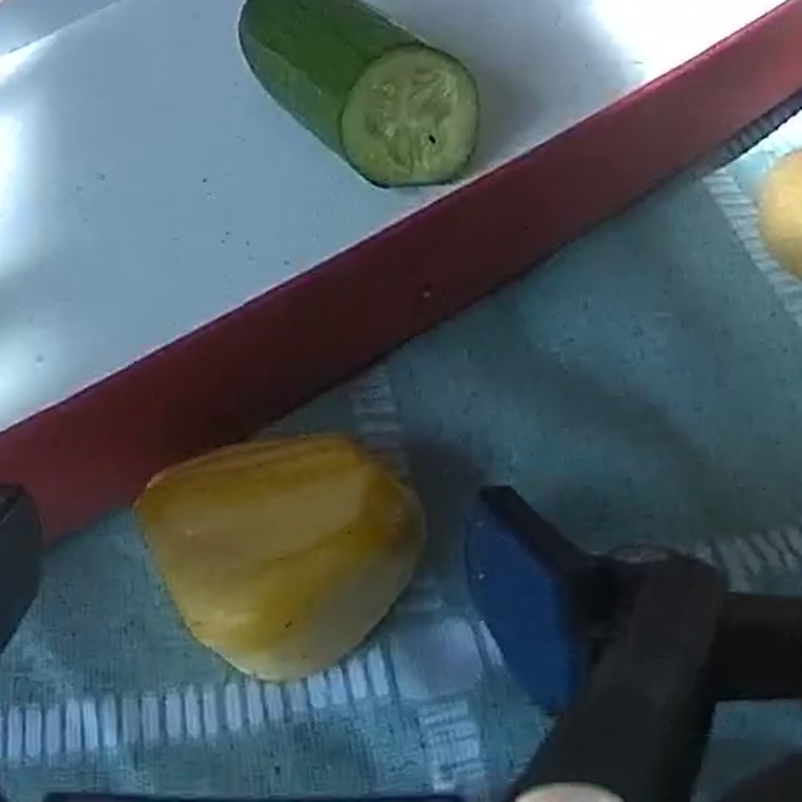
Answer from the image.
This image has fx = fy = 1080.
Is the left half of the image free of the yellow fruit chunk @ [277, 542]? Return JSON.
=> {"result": "no"}
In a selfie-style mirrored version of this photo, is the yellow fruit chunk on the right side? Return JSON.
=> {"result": "yes"}
